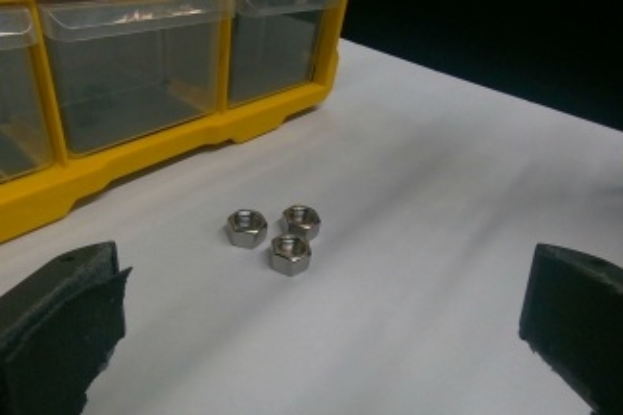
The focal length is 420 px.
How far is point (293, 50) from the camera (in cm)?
34.1
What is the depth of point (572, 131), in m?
0.460
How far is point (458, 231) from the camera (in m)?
0.284
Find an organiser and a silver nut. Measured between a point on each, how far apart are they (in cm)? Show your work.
Organiser: pixel (133, 50), depth ≈ 23.1 cm
Silver nut: pixel (247, 227), depth ≈ 24.3 cm
Difference in the image plane ≈ 11.6 cm
Depth difference = 24.3 - 23.1 = 1.2 cm
Total distance = √(difference in the image plane² + depth difference²) = √(11.6² + 1.2²) = 11.7 cm
